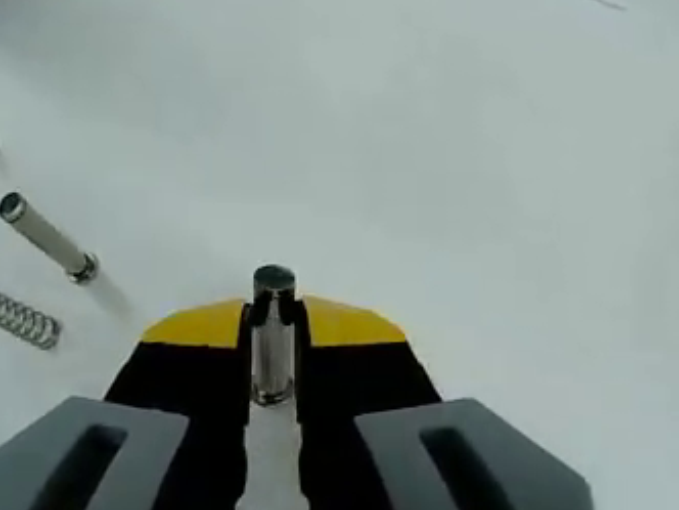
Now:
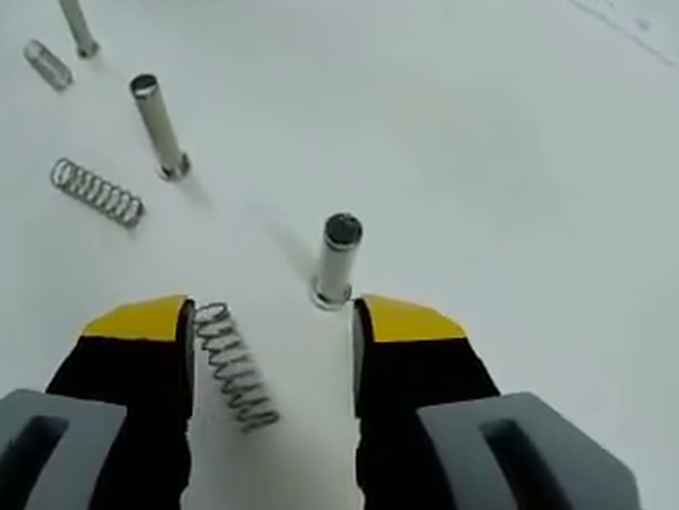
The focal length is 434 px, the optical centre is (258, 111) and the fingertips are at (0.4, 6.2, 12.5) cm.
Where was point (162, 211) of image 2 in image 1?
[77, 323]
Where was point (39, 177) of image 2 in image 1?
out of view
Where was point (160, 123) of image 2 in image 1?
[46, 234]
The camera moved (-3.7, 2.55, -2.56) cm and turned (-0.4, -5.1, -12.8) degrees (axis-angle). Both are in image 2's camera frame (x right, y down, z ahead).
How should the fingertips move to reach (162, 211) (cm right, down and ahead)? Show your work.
In image 1: (77, 323)
Lens distortion: too large to triangulate
Depth by eye ≈ 19.5 cm
Right of the camera ≈ -4.5 cm
Down from the camera ≈ 4.7 cm
Offset = (right, down, depth) - fingertips = (-4.5, 4.7, 19.5) - (0.4, 6.2, 12.5) = (-4.9, -1.5, 7.0) cm
If I closed now, would that point be between the fingertips? no
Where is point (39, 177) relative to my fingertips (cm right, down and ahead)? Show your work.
In image 1: out of view, so can't triangulate
Depth by eye ≈ 21.2 cm
Right of the camera ≈ -11.9 cm
Down from the camera ≈ 3.6 cm
Offset = (right, down, depth) - fingertips = (-11.9, 3.6, 21.2) - (0.4, 6.2, 12.5) = (-12.3, -2.6, 8.7) cm
If I closed now, would that point be between the fingertips? no
